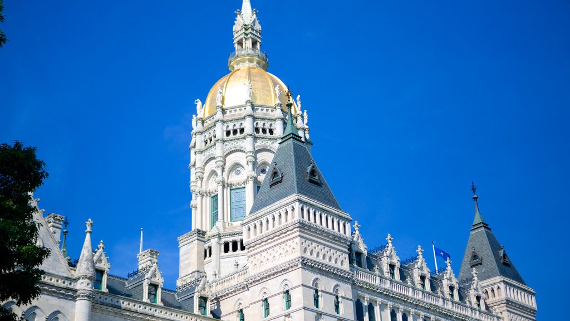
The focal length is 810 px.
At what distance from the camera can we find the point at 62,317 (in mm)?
45125

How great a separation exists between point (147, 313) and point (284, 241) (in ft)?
33.1

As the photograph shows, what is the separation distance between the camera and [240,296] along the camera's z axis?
2251 inches

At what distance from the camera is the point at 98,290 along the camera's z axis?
1914 inches

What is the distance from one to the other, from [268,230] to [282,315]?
6125mm

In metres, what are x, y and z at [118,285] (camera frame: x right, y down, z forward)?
(-11.19, 8.35, 54.47)

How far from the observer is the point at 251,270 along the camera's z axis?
2213 inches

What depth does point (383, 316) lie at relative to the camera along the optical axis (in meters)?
59.5

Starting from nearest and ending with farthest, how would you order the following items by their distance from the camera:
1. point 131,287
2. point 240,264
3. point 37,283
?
point 37,283 < point 131,287 < point 240,264

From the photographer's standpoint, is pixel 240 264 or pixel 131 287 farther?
pixel 240 264

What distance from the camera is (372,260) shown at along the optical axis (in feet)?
204

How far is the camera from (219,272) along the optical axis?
73.4 m

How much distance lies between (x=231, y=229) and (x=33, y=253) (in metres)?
44.7

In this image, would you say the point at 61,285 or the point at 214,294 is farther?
the point at 214,294

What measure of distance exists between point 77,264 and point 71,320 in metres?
3.21

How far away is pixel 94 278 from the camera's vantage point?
154 feet

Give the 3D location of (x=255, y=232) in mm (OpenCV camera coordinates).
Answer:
(-2088, 5053, 56906)

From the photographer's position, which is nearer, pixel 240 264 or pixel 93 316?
pixel 93 316

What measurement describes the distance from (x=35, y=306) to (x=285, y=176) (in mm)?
20580

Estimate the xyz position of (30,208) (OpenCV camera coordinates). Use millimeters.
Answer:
(-10691, 2002, 34156)

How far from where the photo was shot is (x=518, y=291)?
75.4 meters

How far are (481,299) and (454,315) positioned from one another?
272 inches

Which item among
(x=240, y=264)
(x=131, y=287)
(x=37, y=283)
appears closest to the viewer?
(x=37, y=283)
